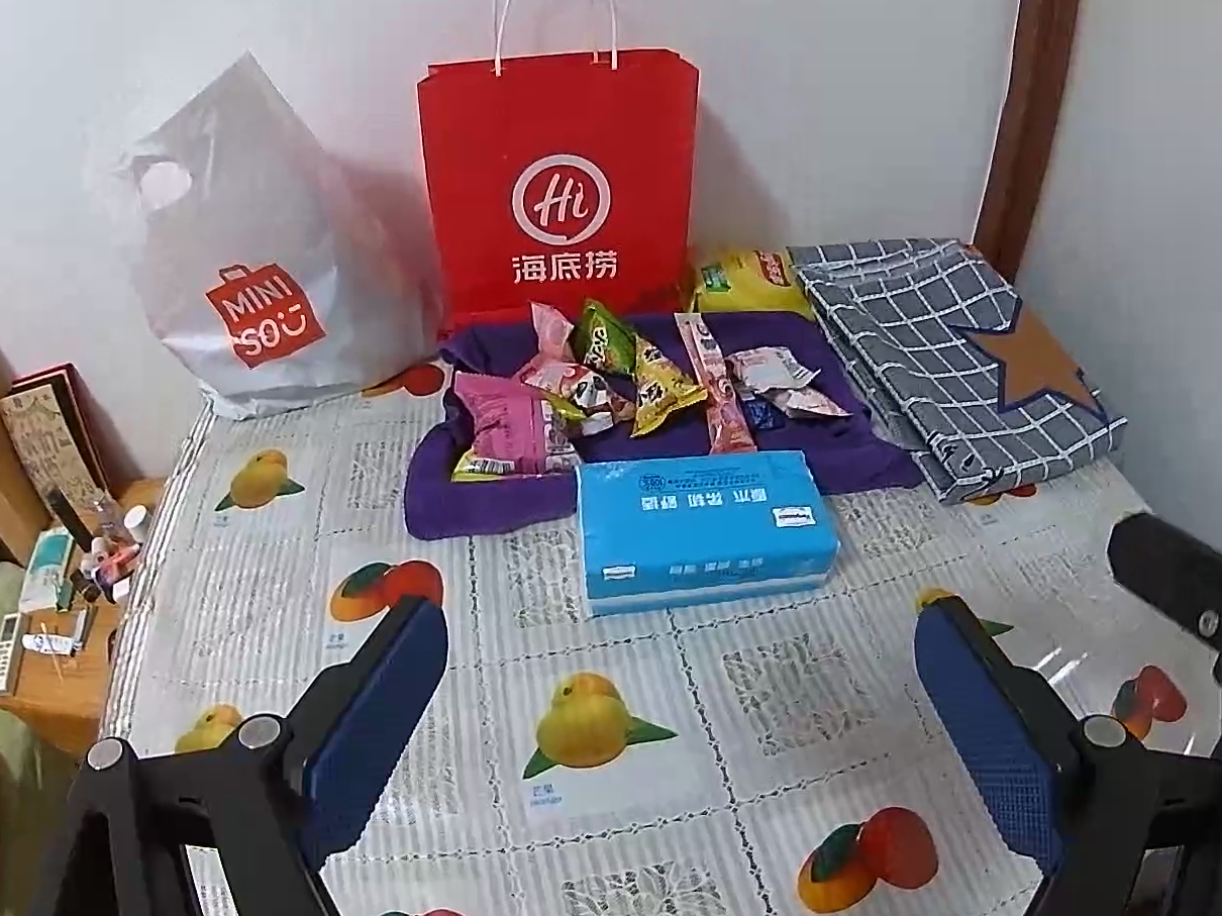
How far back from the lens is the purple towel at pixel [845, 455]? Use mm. 455
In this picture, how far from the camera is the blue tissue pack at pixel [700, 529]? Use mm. 365
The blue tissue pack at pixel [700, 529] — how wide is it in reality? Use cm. 9.2
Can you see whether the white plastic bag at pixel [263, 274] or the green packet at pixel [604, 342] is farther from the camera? green packet
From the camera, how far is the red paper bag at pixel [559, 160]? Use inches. 18.6
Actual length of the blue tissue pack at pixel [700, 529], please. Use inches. 6.1
